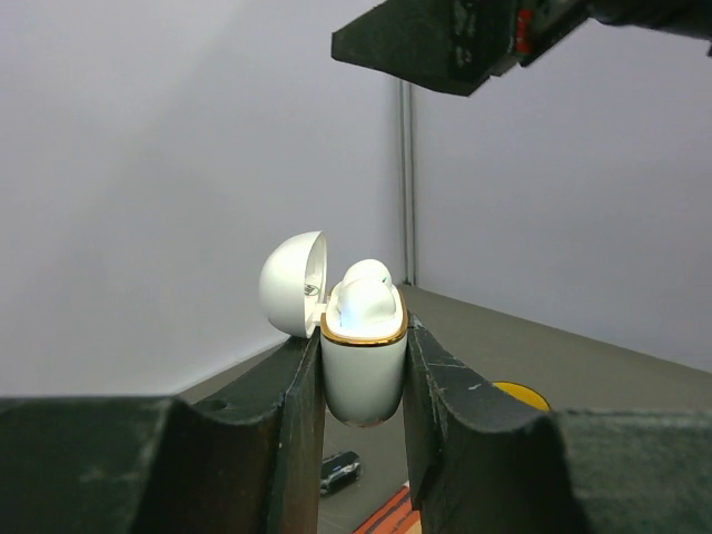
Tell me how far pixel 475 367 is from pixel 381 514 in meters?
0.323

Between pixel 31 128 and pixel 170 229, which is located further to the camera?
pixel 170 229

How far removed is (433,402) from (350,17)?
0.897m

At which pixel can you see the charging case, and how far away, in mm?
(362, 373), 106 mm

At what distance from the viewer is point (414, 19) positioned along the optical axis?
0.750 feet

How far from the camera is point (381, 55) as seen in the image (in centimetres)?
22.6

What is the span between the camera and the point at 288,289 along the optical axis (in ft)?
0.349

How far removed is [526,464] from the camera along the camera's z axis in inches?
1.58

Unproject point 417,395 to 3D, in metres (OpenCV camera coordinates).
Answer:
(0.012, 0.028, 0.094)

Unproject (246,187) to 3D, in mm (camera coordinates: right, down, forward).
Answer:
(-196, -137, 739)

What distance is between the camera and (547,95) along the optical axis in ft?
2.476

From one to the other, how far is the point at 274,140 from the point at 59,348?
455 mm

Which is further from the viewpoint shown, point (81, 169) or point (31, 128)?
point (81, 169)

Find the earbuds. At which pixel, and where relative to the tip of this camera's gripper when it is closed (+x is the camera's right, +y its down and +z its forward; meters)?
(366, 292), offset (0.000, -0.013, -0.041)

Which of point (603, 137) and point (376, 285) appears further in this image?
point (603, 137)

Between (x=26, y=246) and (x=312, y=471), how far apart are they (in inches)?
23.86

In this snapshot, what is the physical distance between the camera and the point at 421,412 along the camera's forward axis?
0.088 meters

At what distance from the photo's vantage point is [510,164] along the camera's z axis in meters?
0.841

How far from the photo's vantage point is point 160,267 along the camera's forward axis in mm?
662
